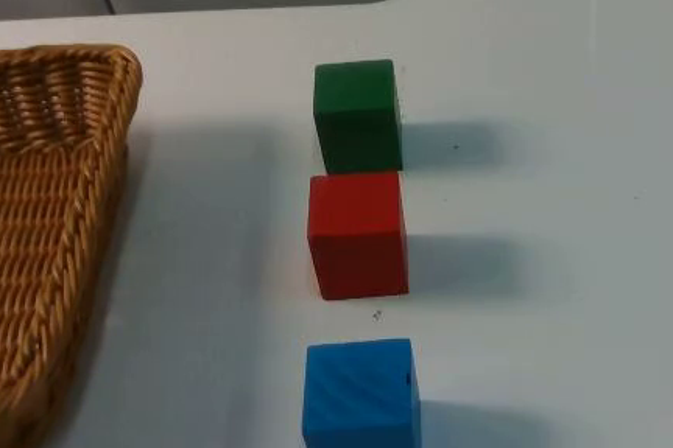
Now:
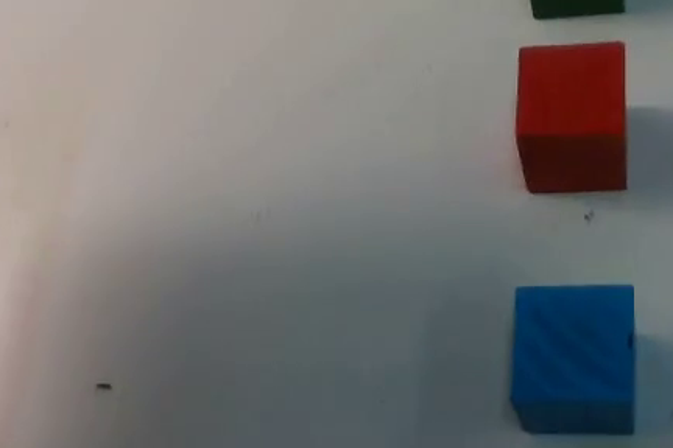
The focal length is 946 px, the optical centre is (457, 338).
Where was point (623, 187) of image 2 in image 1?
[406, 290]
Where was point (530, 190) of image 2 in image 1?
[324, 297]
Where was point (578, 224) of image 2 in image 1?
[368, 321]
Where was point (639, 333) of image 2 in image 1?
[423, 396]
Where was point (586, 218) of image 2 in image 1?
[374, 316]
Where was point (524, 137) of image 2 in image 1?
[315, 239]
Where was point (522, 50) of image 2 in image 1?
[312, 179]
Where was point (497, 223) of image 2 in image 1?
[297, 325]
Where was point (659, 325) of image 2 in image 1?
[442, 393]
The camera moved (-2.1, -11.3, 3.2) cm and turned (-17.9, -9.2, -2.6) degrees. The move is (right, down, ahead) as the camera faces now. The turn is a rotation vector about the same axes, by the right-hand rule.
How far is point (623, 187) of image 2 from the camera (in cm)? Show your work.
Same point in image 1: (406, 290)
Lens distortion: small
Corrected for the turn = (406, 290) rotated by (17.9, 9.2, 2.6) degrees = (571, -22)
Disparity in y = -22 − 187 = -209 px
Pixels from centre = -22 − 338 = -360 px
Depth = (focal length × move down − pixels from centre × move ahead) / disparity = (946 × (-11.3) − (-360) × 3.2) / (-209) = (-10689.8 − (-1152)) / (-209) = -9537.8 / (-209) = 45.6 cm
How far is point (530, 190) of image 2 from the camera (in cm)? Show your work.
Same point in image 1: (324, 297)
Lens distortion: small
Corrected for the turn = (324, 297) rotated by (17.9, 9.2, 2.6) degrees = (483, -15)
Disparity in y = -15 − 190 = -205 px
Pixels from centre = -15 − 338 = -353 px
Depth = (focal length × move down − pixels from centre × move ahead) / disparity = (946 × (-11.3) − (-353) × 3.2) / (-205) = (-10689.8 − (-1129.6)) / (-205) = -9560.2 / (-205) = 46.6 cm
